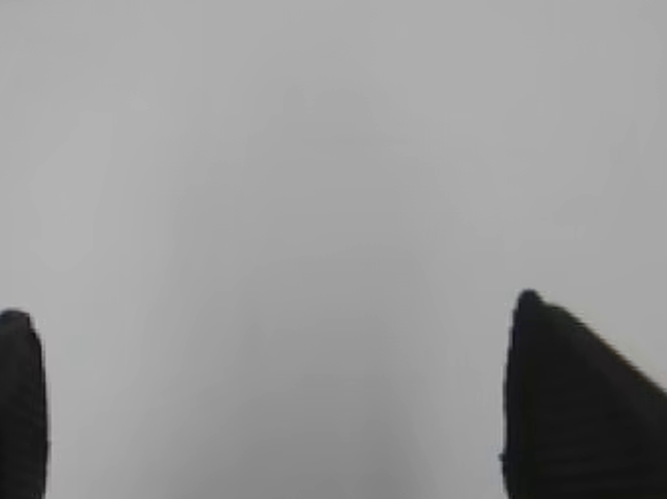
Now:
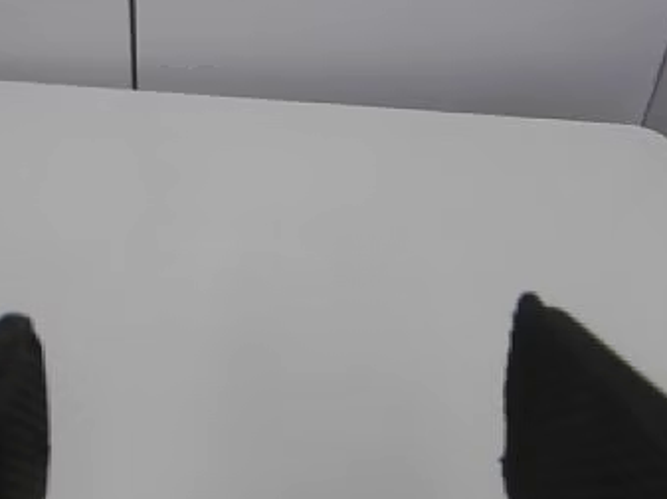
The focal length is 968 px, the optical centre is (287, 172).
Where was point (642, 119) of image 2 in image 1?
out of view
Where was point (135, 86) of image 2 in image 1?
out of view
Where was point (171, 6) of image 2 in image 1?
out of view
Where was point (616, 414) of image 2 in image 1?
on the gripper
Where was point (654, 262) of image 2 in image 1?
out of view
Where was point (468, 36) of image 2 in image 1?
out of view
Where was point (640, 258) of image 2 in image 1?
out of view
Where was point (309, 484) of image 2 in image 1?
out of view
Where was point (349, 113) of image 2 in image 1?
out of view
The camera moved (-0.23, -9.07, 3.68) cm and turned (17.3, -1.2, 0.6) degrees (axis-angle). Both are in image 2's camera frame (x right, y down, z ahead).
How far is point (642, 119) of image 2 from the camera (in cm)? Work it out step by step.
In image 1: out of view, so can't triangulate
Estimated depth: about 73.9 cm
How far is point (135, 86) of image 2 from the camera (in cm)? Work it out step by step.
In image 1: out of view, so can't triangulate
Estimated depth: about 70.5 cm
